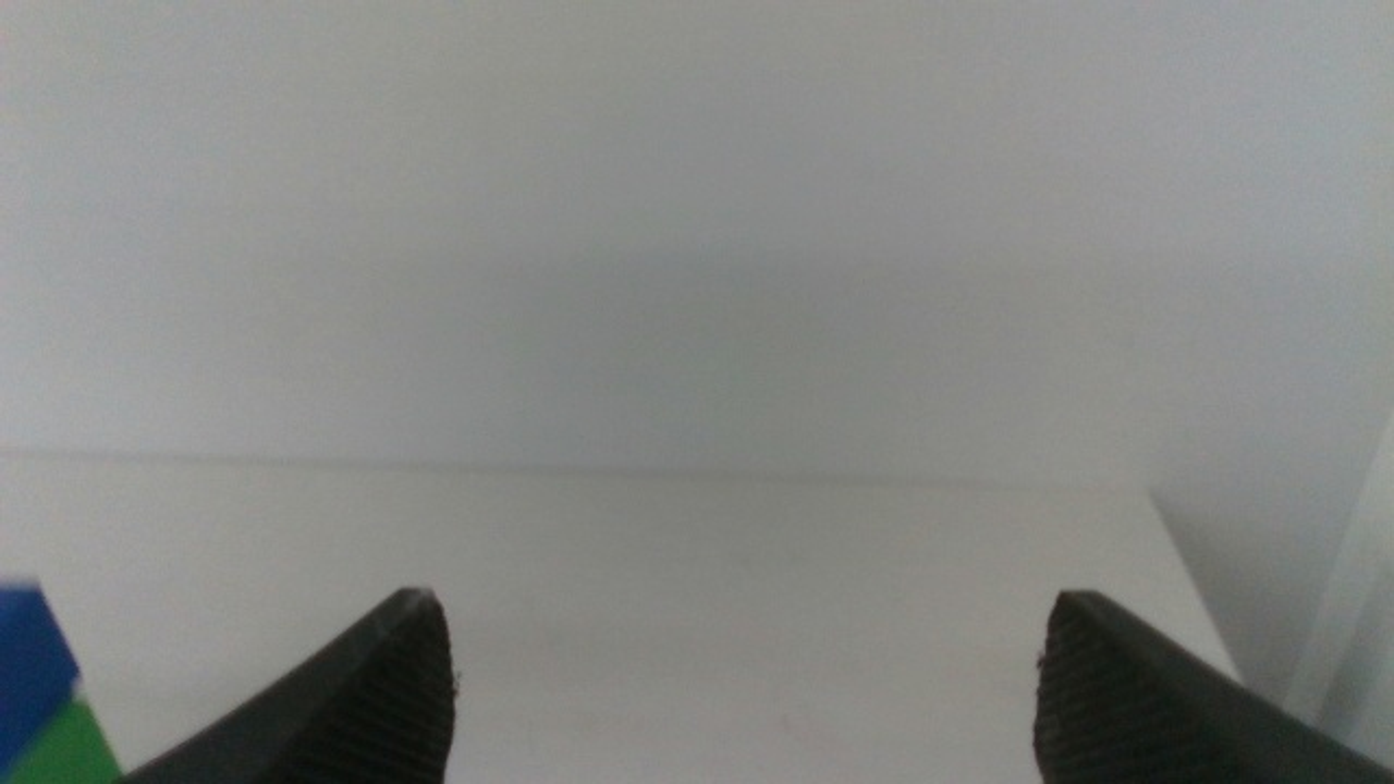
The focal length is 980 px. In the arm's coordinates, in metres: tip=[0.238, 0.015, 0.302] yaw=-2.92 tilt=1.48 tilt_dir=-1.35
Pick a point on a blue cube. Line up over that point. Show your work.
Blue cube: at (31, 665)
Spot straight below the gripper: below the picture
Offset right in the picture ≈ -0.247 m
Offset up in the picture ≈ 0.179 m
Picture right, in the arm's axes = (cos(yaw), sin(yaw)) = (cos(-2.92), sin(-2.92)) = (-0.976, -0.220)
Picture up, in the arm's axes = (-sin(yaw), cos(yaw)) = (0.220, -0.976)
Move = offset right × picture right + offset up × picture up = -0.247 × (-0.976, -0.220) + 0.179 × (0.220, -0.976) = (0.280, -0.120) m
New position = tip + move = (0.238, 0.015) + (0.280, -0.120) = (0.518, -0.105) m
Length of the move = √(0.280² + (-0.120)²) = 0.305 m
Lined up before moving (within 0.02 m)? 0.305 ≥ 0.02, so no
